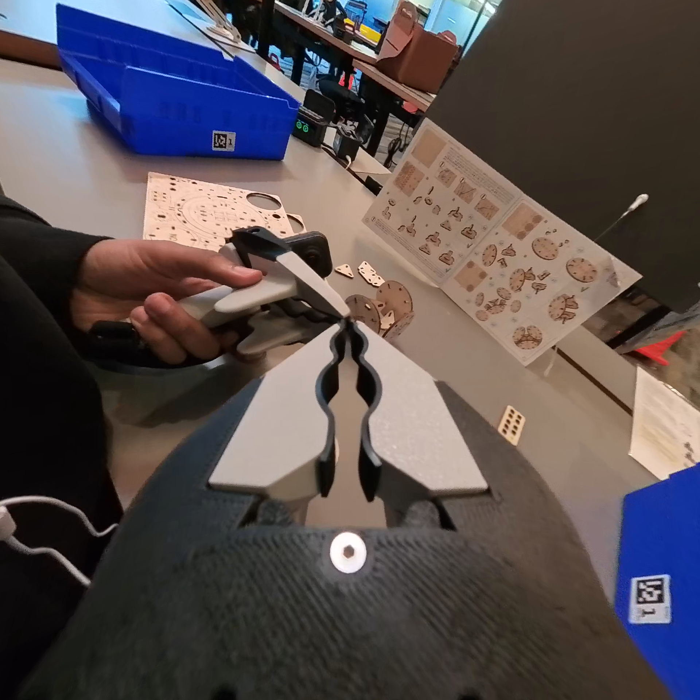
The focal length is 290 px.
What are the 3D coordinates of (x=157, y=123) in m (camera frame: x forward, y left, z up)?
(0.414, 0.271, 0.320)

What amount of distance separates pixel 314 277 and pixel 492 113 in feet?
1.55

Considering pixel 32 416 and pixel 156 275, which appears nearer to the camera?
pixel 32 416

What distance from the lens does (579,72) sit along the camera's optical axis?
0.39 meters

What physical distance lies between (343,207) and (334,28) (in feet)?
7.85

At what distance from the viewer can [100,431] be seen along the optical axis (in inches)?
7.27

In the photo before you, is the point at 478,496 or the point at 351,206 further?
the point at 351,206

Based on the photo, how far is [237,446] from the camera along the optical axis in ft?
0.24

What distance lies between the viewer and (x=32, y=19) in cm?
52.1

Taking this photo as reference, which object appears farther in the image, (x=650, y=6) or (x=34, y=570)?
(x=650, y=6)

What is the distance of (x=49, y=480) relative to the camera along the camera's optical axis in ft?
0.49

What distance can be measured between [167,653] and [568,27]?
26.11 inches

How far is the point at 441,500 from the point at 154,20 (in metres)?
1.36

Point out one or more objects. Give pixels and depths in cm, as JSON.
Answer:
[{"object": "table", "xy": [473, 378], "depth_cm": 37.7}, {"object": "half-built wooden disc assembly", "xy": [394, 303], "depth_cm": 35.1}, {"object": "instruction sheet", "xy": [492, 257], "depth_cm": 44.1}, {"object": "small perforated ply rectangle", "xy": [511, 424], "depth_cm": 34.4}, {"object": "black panel", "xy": [568, 132], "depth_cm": 39.8}, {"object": "punched-out ply sheet", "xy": [197, 212], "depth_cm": 38.3}]

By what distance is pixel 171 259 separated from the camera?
0.18m

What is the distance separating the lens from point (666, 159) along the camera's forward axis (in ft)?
1.16

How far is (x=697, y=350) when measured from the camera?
297.9 centimetres

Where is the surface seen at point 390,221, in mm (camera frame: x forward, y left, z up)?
(492, -68, 215)
